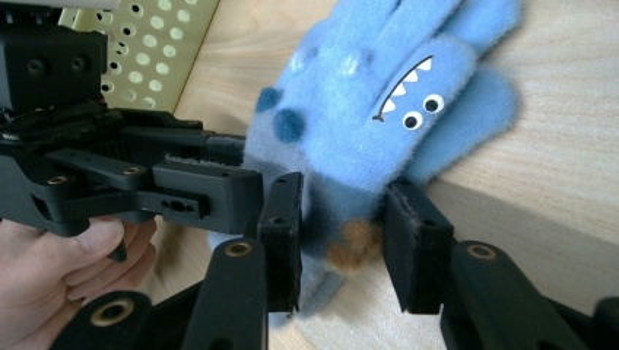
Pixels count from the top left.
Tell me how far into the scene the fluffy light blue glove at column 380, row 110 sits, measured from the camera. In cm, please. Roughly 10.1 cm.
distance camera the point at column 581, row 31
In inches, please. Roughly 3.3 in.
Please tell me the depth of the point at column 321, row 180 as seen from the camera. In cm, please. Roughly 11.1 cm.
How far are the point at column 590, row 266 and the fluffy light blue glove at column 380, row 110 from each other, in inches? Roughly 2.6 in.
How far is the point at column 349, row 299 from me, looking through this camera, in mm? Roughly 113 mm.
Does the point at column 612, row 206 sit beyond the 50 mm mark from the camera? Yes.
